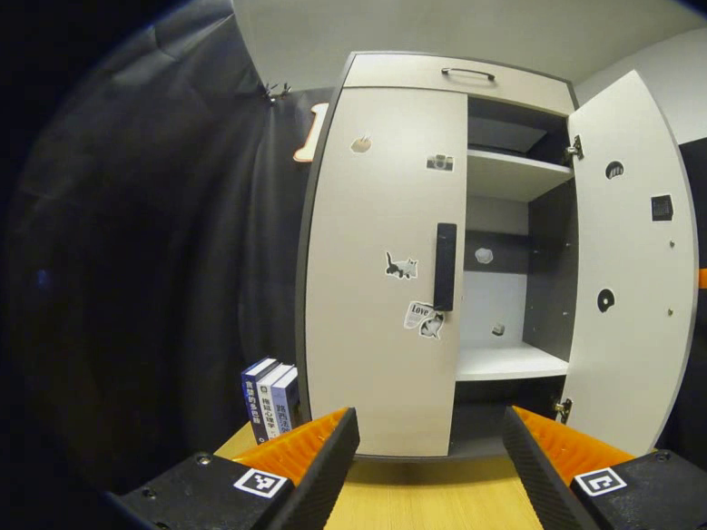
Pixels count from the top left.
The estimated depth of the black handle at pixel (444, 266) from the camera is 15.8 in.
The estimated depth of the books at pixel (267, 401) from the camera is 21.7 in.
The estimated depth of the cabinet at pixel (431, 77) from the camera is 18.2 in.
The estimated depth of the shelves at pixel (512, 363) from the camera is 18.4 in.
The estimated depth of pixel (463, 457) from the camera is 16.5 in.
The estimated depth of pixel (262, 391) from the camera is 21.8 in.
